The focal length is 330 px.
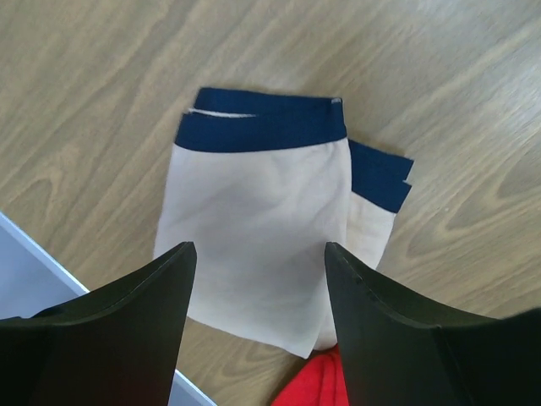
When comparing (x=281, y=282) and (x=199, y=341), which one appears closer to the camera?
(x=281, y=282)

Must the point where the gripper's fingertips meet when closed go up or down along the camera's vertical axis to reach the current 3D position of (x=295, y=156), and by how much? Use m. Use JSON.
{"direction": "up", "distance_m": 0.041}

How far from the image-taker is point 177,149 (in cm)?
15.5

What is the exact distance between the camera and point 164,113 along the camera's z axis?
0.164 metres

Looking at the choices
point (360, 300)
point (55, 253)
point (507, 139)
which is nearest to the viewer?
point (360, 300)

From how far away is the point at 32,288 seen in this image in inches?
8.57

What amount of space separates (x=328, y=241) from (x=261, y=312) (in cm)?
5.3

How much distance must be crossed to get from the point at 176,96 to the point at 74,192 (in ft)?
0.274

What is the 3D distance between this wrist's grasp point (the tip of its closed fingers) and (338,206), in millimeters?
41

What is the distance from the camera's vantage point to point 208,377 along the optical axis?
0.224 m

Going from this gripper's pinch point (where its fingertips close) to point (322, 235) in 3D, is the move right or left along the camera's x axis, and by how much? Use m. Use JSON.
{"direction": "right", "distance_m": 0.030}

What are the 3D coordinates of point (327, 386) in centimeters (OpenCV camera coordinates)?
(3.1, 10.0, 18.3)

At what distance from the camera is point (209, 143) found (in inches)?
5.92

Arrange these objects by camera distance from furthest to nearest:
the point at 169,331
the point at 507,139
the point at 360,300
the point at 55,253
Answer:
the point at 55,253, the point at 507,139, the point at 169,331, the point at 360,300

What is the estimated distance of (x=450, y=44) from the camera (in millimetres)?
138

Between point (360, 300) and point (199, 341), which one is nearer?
point (360, 300)

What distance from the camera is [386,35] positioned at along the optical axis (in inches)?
5.51

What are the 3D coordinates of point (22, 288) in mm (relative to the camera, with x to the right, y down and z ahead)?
(-165, 53, 216)

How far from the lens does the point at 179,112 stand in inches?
6.41

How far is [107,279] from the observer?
205mm

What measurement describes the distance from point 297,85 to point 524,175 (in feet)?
0.374

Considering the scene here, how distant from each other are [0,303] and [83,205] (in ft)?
0.304

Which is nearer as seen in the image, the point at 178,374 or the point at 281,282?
the point at 281,282

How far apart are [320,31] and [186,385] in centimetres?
23.4

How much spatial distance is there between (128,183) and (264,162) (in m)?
0.081

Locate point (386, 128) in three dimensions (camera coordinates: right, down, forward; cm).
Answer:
(5.2, -3.6, 15.2)

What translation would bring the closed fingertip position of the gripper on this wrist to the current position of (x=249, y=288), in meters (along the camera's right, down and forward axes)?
(-0.006, 0.023, 0.022)
